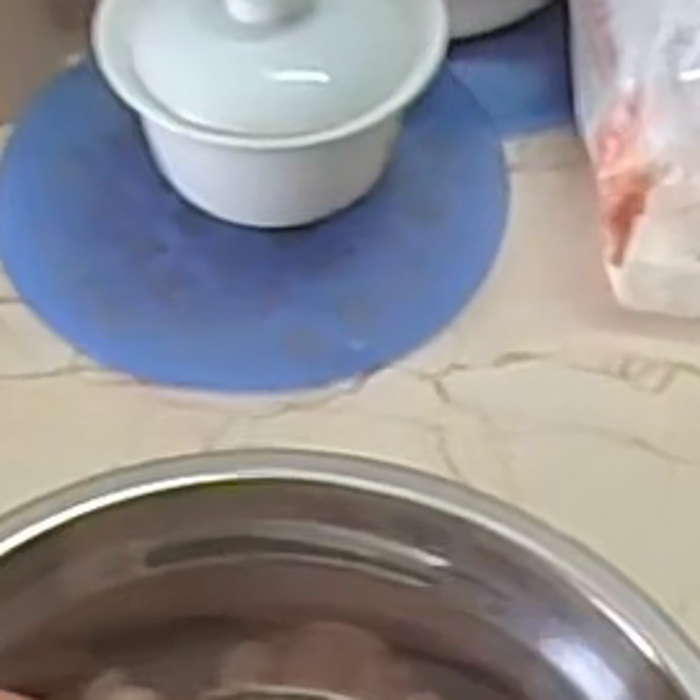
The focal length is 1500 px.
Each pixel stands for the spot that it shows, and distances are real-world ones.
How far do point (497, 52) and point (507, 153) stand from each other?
4.0 cm

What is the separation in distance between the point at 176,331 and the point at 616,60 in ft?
0.477

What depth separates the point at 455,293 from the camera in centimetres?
44.7

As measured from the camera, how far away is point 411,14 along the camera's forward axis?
425mm

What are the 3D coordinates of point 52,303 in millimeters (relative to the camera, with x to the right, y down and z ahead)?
(-87, -14, 439)

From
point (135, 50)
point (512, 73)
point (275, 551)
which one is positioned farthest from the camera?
point (512, 73)

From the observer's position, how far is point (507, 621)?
32.5 centimetres

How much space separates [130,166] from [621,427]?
0.172m

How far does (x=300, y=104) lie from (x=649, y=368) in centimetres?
12.2

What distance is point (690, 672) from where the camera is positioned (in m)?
0.300

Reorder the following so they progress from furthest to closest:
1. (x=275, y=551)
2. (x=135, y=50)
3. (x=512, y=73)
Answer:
(x=512, y=73), (x=135, y=50), (x=275, y=551)

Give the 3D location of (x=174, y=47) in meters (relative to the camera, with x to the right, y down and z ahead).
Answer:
(-0.047, -0.080, 0.412)

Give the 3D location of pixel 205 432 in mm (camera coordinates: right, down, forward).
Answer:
(-39, 22, 409)

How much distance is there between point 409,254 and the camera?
1.479 feet

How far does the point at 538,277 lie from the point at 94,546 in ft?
0.609

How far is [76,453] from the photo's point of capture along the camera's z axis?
1.343 ft

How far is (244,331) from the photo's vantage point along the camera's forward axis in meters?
0.433

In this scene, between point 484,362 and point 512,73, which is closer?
point 484,362

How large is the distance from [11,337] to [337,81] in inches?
4.57

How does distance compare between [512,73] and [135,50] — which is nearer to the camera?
[135,50]

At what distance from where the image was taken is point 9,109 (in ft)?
1.614

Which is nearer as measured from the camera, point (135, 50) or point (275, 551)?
point (275, 551)

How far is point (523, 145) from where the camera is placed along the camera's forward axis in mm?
494
